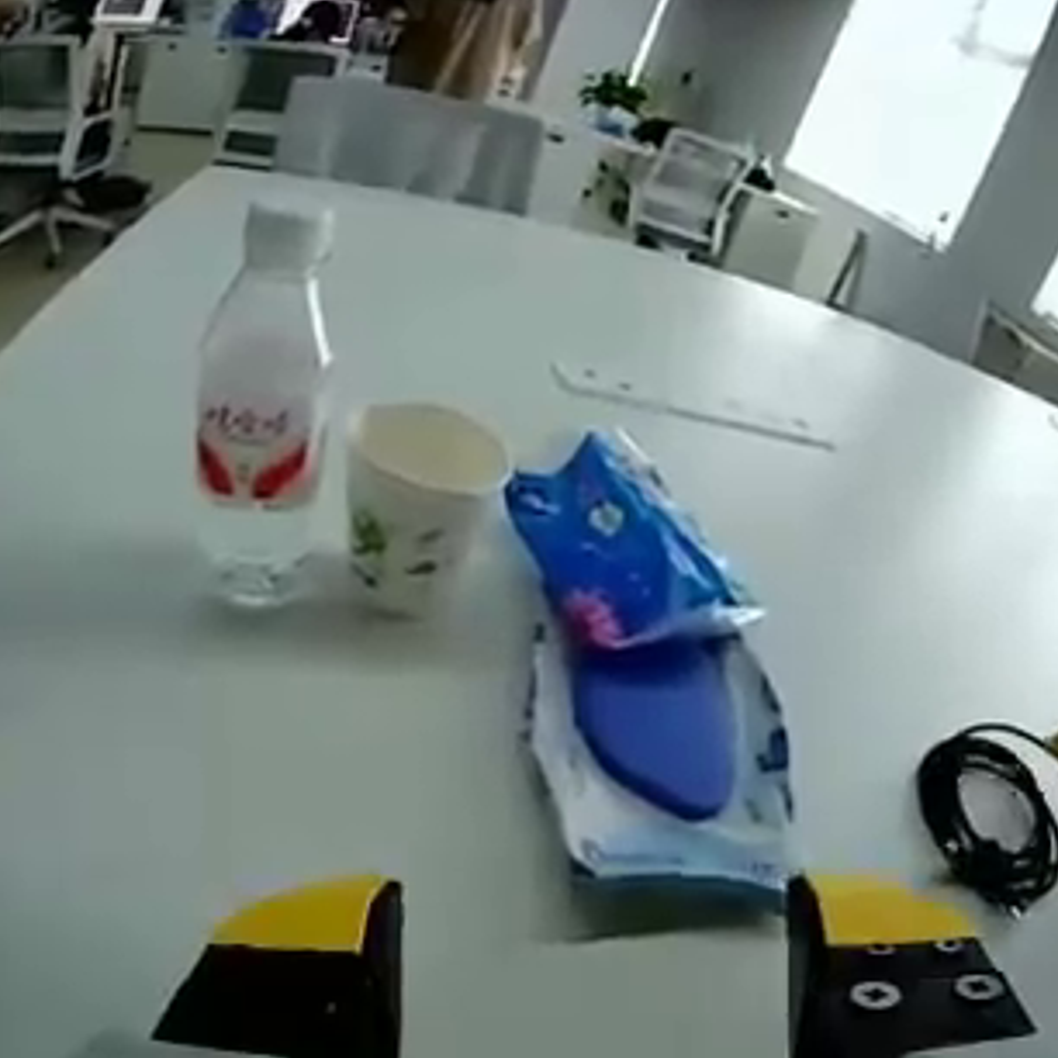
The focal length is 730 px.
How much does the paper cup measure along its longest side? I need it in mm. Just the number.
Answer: 92
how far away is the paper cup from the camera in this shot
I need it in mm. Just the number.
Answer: 281
